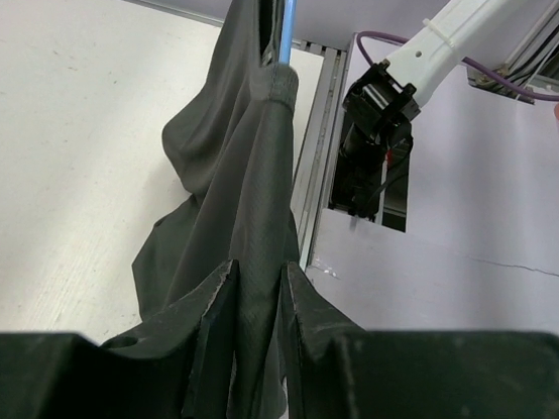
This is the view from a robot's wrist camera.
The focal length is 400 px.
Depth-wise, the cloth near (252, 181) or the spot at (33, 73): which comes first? Depth-wise, of the cloth near (252, 181) and the spot at (33, 73), the nearer is the cloth near (252, 181).
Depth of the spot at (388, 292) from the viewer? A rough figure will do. The image puts the spot at (388, 292) at a depth of 50 cm.
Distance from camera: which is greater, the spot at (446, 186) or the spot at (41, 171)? Between the spot at (446, 186) and the spot at (41, 171), the more distant from the lens is the spot at (446, 186).
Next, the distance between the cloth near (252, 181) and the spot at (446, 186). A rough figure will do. A straight line from the cloth near (252, 181) to the spot at (446, 186) would be 54 cm long.
